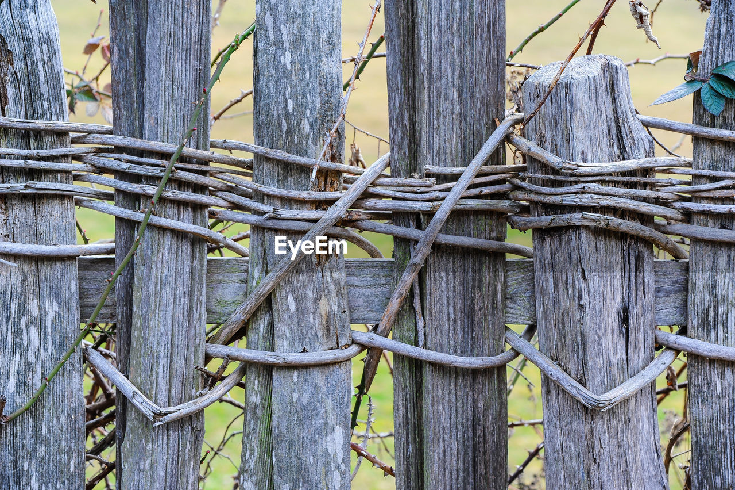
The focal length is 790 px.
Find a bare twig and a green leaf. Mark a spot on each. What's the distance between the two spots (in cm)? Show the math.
Bare twig: at (673, 443), depth: about 91.4 cm
Green leaf: at (680, 91), depth: about 76.6 cm
Difference across the image: about 38.0 cm
Depth difference = 91.4 - 76.6 = 14.8 cm
Total distance = sqrt(difference across the image^2 + depth difference^2) = sqrt(38.0^2 + 14.8^2) = 40.8 cm
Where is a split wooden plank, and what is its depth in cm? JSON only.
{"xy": [378, 287], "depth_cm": 81.6}
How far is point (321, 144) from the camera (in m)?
0.783
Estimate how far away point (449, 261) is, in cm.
79.4
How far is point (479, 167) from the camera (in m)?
0.762
